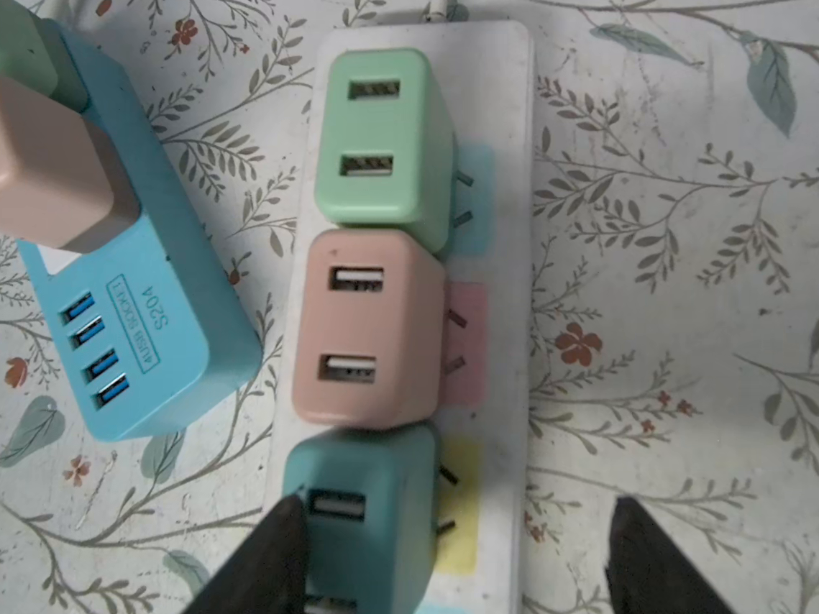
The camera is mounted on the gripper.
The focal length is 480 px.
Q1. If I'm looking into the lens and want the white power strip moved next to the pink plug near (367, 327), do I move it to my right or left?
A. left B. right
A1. B

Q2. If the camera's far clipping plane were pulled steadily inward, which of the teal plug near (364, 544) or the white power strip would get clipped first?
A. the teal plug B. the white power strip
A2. B

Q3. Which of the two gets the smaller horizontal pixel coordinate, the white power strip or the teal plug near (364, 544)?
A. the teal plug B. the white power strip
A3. A

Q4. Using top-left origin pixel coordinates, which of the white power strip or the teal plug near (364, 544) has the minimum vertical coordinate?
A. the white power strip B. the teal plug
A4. A

